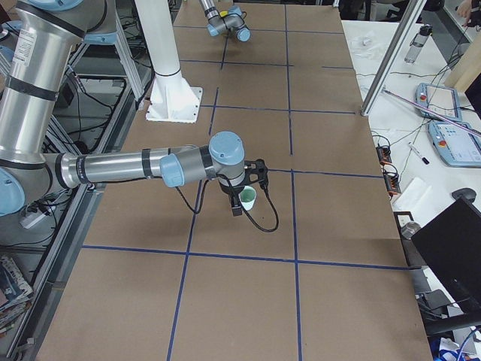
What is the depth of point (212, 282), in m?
0.965
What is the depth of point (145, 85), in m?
1.399
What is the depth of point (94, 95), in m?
2.594
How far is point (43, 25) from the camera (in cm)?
51.6
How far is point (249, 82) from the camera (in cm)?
160.4
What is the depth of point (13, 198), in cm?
55.3
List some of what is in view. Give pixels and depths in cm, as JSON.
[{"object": "long reacher grabber stick", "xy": [454, 121], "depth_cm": 152.0}, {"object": "aluminium frame post", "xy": [413, 13], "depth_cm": 101.6}, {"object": "black monitor", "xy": [450, 243], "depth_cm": 82.4}, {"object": "white pedestal column with base", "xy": [173, 99], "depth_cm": 138.3}, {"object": "clear water bottle", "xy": [418, 42], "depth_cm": 181.8}]
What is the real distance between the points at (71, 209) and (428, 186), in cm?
217.2
